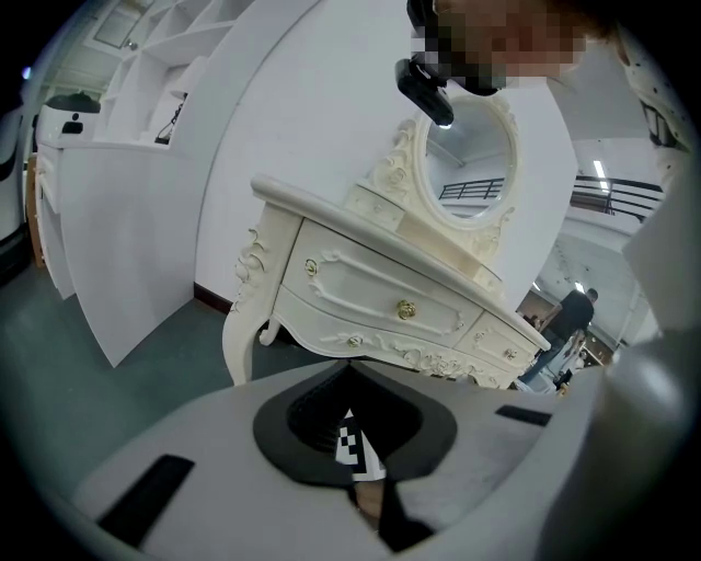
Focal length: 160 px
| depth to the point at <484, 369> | 0.37 m |
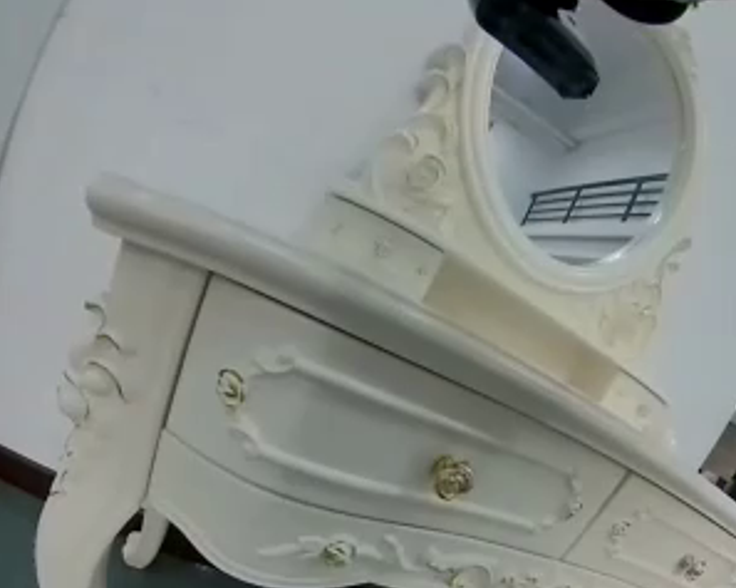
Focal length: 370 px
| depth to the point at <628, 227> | 4.33 m |
